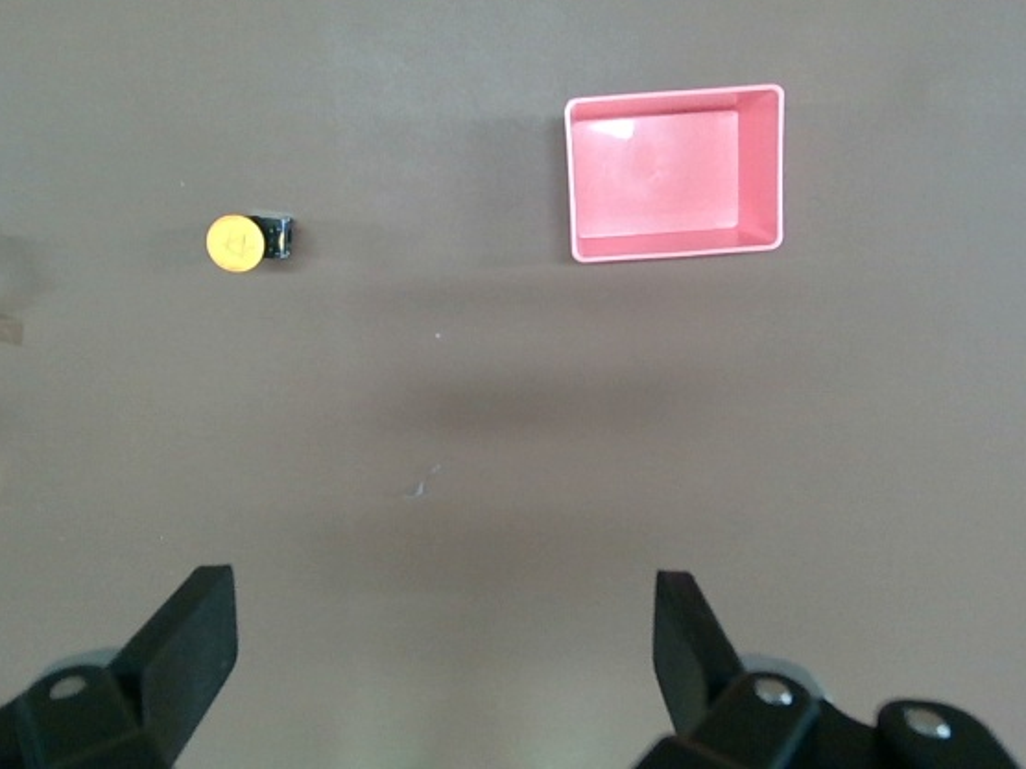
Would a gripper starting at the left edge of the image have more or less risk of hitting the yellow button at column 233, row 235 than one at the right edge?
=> more
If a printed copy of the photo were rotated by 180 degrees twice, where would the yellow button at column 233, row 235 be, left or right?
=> left
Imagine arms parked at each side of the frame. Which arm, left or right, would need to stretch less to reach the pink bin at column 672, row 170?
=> right
